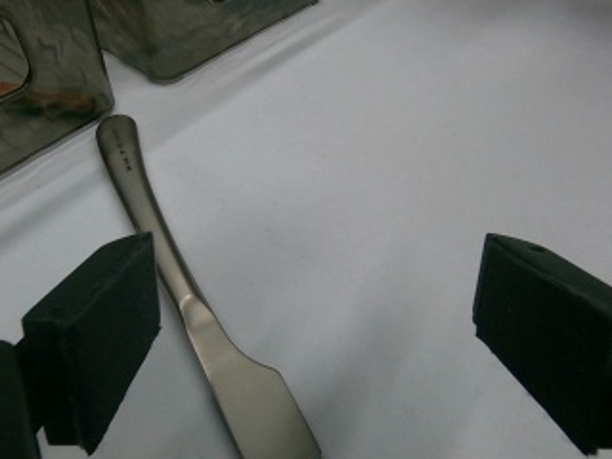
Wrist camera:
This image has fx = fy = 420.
is point (524, 83) further away than 100 millimeters from cam
yep
which of point (482, 69) and point (448, 421) does the camera see from farther away
point (482, 69)
Where along the depth axis is point (352, 360), counting from the camera (millimeters)?
141 millimeters
From the viewpoint of this shot, is point (404, 391) under 220 millimeters away?
yep
